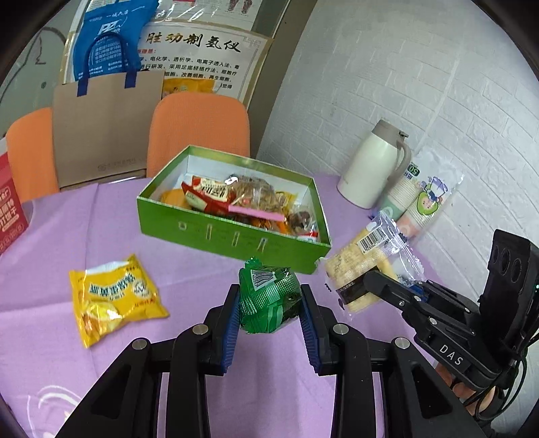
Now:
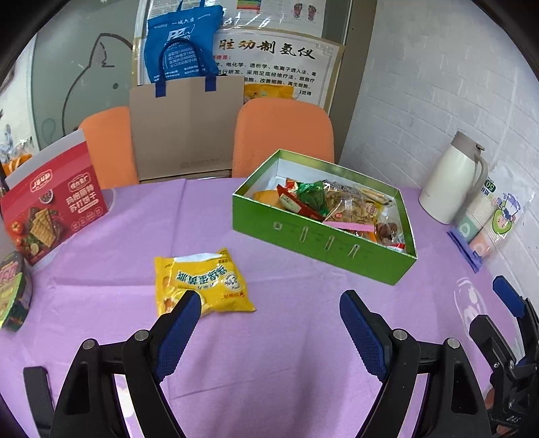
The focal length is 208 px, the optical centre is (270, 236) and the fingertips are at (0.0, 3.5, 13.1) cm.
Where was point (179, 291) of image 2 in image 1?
[93, 305]
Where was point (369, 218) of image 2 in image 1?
[278, 208]
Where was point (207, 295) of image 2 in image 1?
[119, 306]
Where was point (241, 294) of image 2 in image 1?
[151, 301]
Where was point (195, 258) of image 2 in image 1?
[104, 268]
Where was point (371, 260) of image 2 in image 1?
[281, 252]
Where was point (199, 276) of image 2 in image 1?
[110, 287]
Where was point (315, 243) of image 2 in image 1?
[221, 240]
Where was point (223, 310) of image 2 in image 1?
[138, 319]
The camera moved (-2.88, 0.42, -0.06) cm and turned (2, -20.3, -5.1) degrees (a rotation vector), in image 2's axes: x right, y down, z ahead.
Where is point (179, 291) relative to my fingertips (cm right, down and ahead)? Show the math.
Match in image 1: (93, 305)
Lens distortion: too large to triangulate
Depth by eye ≈ 20.3 cm
Right of the camera ≈ -9.8 cm
Down from the camera ≈ 5.9 cm
From the fingertips = (right, down, depth) - fingertips = (-9.8, 5.9, 20.3) - (0.0, 3.5, 13.1) = (-9.8, 2.4, 7.2) cm
Would closing now pinch that exact spot? no
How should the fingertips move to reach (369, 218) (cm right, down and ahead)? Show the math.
Match in image 1: (278, 208)
Lens distortion: too large to triangulate
Depth by eye ≈ 27.3 cm
Right of the camera ≈ 14.1 cm
Down from the camera ≈ -2.6 cm
From the fingertips = (right, down, depth) - fingertips = (14.1, -2.6, 27.3) - (0.0, 3.5, 13.1) = (14.1, -6.1, 14.2) cm
Would closing now pinch that exact spot? no
